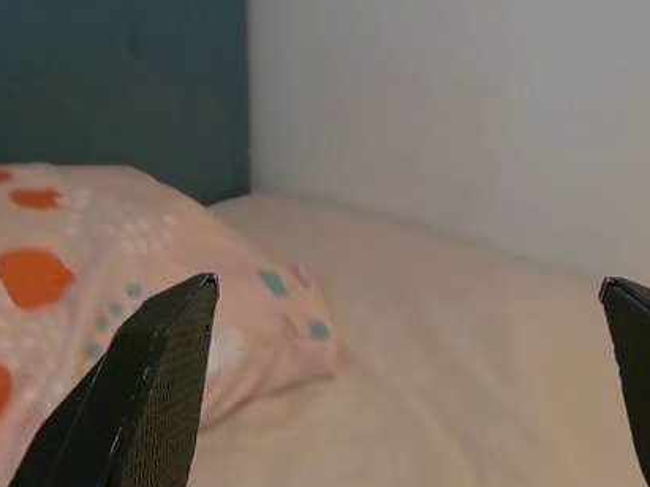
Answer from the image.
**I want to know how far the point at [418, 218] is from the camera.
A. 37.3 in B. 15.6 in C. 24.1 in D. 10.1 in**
A

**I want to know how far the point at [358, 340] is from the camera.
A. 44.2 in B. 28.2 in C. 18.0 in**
B

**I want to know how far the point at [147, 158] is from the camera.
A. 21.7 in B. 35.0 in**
B

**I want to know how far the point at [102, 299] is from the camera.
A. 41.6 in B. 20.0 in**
B

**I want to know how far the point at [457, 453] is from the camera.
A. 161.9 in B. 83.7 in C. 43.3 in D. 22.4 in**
D

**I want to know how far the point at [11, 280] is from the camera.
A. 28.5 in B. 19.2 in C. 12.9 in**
B

